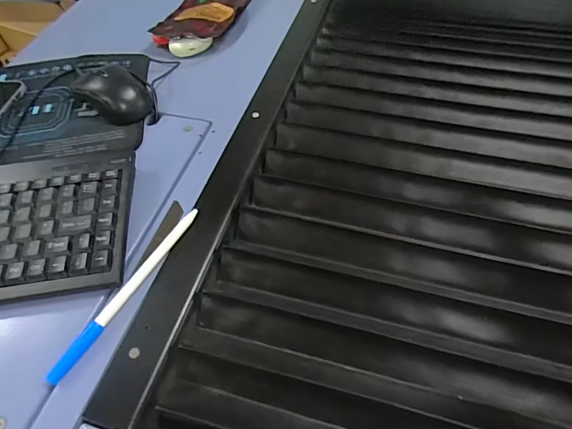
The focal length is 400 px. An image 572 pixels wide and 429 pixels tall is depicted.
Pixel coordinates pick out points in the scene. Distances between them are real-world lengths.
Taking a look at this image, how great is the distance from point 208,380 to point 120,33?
1.824ft

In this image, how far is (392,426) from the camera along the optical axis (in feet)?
0.926

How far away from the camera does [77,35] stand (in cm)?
59.4

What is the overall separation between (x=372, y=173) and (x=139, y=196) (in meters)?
0.230

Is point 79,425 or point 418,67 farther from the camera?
point 418,67

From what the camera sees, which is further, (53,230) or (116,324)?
(53,230)

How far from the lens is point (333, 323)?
1.014 feet

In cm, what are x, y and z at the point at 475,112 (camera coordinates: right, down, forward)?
(20.9, -11.2, 43.7)

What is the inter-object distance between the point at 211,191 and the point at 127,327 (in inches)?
5.74

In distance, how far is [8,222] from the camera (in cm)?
34.6

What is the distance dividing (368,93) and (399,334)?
283 mm

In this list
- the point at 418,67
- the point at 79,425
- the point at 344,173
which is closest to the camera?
the point at 79,425

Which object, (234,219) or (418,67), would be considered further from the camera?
(418,67)

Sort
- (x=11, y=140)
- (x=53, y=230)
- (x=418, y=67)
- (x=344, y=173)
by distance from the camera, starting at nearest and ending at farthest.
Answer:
(x=53, y=230) < (x=344, y=173) < (x=11, y=140) < (x=418, y=67)

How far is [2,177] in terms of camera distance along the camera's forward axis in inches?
14.71

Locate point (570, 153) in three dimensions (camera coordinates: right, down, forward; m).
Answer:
(0.286, -0.061, 0.399)

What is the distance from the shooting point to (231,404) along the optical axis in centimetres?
29.2

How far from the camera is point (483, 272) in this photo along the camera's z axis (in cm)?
33.1

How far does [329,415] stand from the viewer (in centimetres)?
29.0

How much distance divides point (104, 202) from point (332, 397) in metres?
0.252

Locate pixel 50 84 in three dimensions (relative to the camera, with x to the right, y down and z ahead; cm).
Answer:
(-29.8, -16.4, 50.2)

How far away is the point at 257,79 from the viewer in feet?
1.606

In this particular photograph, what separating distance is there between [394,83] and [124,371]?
0.414m
